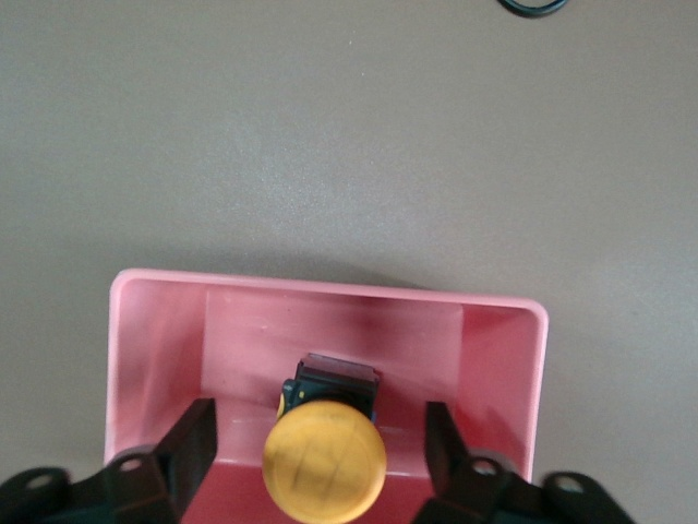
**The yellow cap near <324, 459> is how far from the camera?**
0.125 m

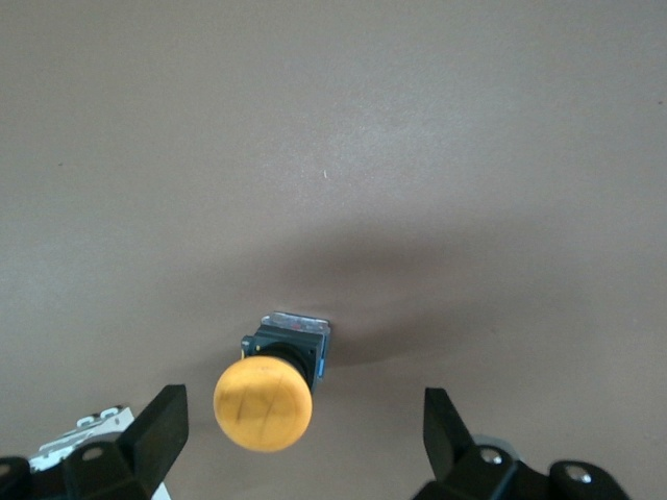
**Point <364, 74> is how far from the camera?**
0.211 m

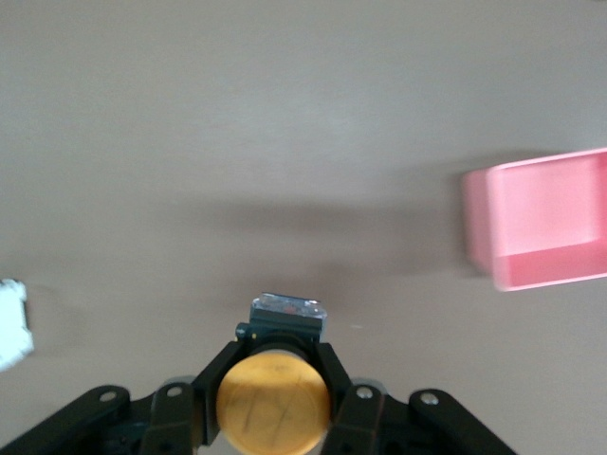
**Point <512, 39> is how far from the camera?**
0.343 m

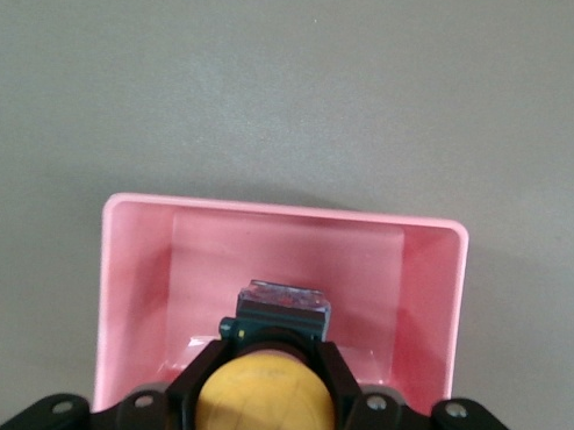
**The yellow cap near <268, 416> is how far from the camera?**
0.125 m

